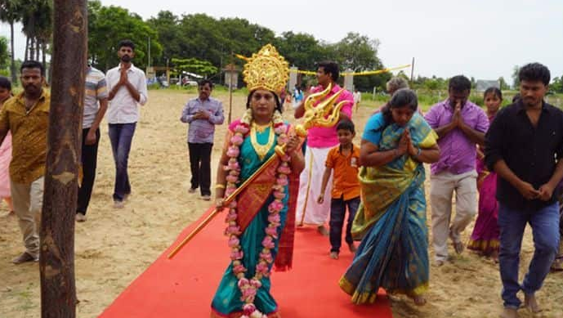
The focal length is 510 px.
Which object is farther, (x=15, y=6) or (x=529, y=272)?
(x=15, y=6)

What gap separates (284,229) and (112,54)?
2251 inches

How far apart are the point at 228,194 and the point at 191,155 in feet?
15.0

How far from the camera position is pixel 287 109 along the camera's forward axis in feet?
94.5

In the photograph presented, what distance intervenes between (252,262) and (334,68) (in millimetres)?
3080

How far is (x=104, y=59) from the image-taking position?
55998 mm

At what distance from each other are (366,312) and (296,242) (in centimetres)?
195

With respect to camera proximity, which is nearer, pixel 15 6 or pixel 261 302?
pixel 261 302

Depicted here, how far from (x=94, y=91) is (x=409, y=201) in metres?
4.14

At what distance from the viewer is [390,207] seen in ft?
13.9

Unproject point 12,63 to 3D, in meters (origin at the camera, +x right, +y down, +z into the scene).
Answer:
(-22.26, -7.91, 41.94)

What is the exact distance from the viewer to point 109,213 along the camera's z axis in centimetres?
691

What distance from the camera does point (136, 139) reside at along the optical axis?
47.4ft

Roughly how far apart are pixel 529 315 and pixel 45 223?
12.7 ft

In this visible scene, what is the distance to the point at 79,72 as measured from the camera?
2110 mm

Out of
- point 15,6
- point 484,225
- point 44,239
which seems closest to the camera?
point 44,239

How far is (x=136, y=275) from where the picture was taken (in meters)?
4.81

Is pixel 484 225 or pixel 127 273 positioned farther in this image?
pixel 484 225

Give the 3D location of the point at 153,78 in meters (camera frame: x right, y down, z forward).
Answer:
(-14.86, -9.37, 58.91)

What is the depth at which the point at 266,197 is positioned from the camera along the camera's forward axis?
3649mm

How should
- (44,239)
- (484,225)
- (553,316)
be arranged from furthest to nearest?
(484,225), (553,316), (44,239)

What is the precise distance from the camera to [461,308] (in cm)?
445

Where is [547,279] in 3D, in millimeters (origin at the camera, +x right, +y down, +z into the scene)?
(2697, 1220, 5231)
